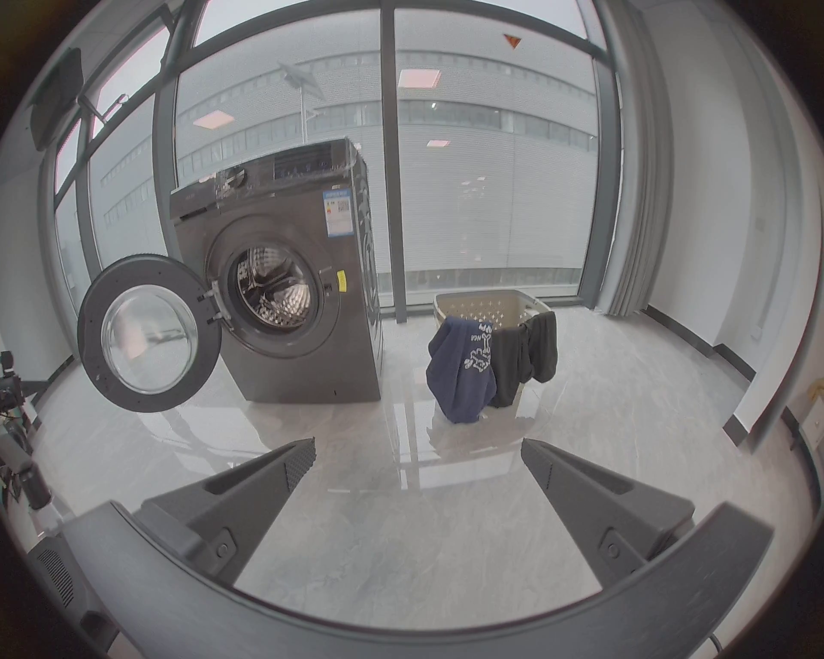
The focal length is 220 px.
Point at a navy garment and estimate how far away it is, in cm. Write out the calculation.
Pixel: (459, 371)
Endpoints: (426, 372), (490, 367)
Size in pixels = √((490 − 426)² + (372 − 367)²) = 64 px
True size ≈ 20.0 cm
Depth = focal length × true size ÷ size in pixels = 220 × 20.0 ÷ 64 = 68.8 cm
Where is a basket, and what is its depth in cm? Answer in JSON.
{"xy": [504, 307], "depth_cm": 88.6}
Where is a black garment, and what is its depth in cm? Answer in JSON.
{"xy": [525, 351], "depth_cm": 65.2}
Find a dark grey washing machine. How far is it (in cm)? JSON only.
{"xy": [276, 232], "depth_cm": 49.9}
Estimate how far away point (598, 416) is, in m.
0.671
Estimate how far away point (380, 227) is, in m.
1.198
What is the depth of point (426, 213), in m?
1.228
